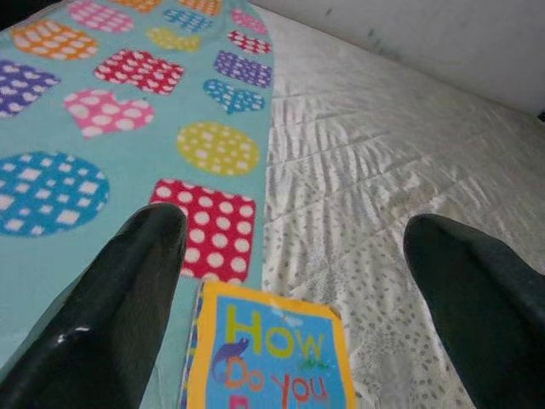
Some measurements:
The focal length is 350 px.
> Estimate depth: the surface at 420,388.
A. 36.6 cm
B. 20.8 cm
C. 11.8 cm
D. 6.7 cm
A
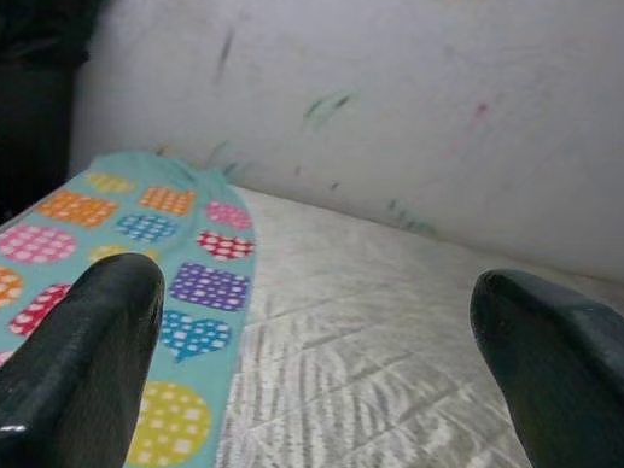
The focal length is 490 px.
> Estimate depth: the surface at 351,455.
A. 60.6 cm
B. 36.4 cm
A
